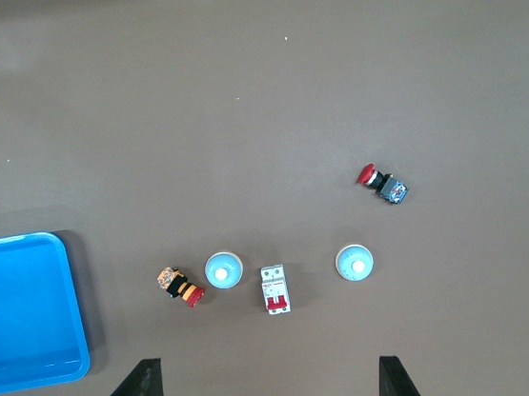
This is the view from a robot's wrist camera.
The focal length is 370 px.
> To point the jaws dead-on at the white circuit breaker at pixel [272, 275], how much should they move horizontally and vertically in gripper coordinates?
left 0.9 in, down 2.6 in
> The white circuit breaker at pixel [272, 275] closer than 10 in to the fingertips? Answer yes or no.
no
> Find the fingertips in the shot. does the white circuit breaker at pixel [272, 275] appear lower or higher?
higher
